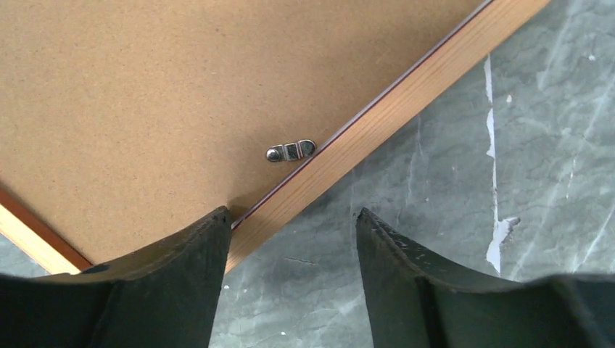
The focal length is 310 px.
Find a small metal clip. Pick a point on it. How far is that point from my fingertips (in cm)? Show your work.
Where the fingertips would meet: pixel (293, 212), depth ≈ 14.9 cm
Small metal clip: pixel (291, 151), depth ≈ 14.4 cm
Forward = object depth − fingertip depth = 14.4 − 14.9 = -0.5 cm
Right of the fingertips ≈ -0.1 cm
Down from the fingertips ≈ -2.8 cm
Straight-line distance = √(forward² + right² + down²) = √((-0.5)² + (-0.1)² + (-2.8)²) = 2.8 cm
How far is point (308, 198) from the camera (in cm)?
14.8
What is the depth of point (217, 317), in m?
0.19
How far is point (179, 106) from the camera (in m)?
0.14
